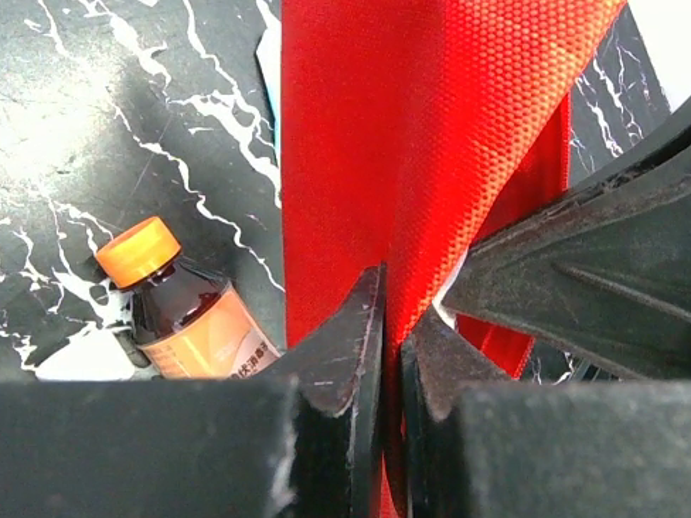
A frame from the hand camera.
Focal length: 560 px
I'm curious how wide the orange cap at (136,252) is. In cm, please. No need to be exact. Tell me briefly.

About 2 cm across.

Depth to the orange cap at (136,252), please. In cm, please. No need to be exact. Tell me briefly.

Somewhere near 21 cm.

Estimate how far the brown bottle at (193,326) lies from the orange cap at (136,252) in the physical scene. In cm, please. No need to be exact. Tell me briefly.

4 cm or so.

